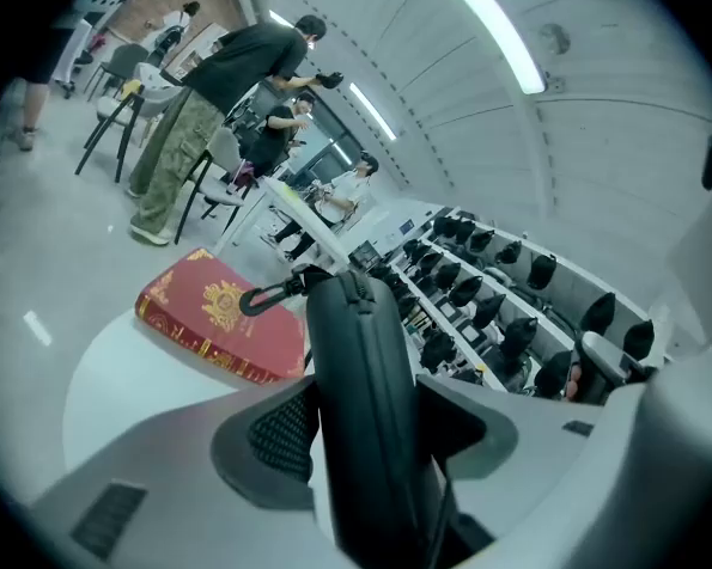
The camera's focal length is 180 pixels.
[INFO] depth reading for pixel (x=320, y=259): 3.49 metres
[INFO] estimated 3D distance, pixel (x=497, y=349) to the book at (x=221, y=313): 1.37 metres
